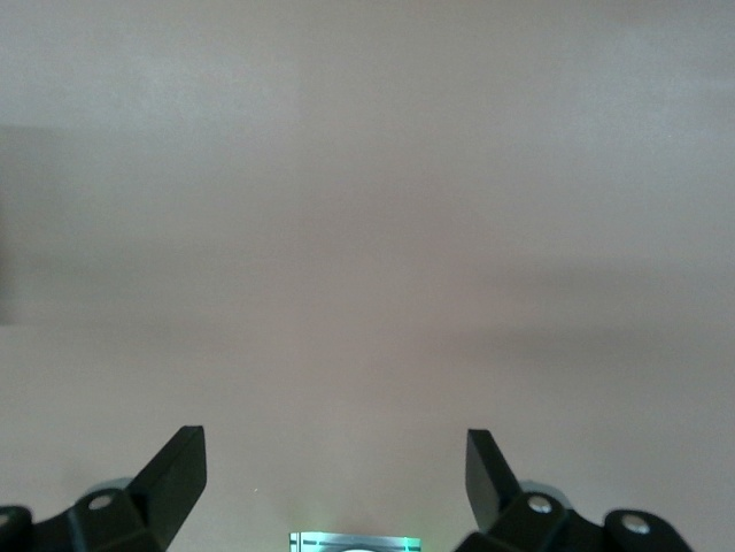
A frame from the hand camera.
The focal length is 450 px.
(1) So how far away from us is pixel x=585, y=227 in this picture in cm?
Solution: around 53.7 centimeters
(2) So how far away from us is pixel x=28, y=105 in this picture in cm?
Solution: around 52.1 centimeters
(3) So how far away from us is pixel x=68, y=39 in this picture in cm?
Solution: around 50.2 centimeters
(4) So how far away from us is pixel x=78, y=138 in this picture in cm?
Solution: around 52.9 centimeters
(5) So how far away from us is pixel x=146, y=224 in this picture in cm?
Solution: around 55.3 centimeters
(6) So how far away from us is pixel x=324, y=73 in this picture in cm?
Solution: around 50.3 centimeters
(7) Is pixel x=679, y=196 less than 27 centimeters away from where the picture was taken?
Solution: no
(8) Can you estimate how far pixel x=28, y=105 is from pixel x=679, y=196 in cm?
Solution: around 78.0 centimeters
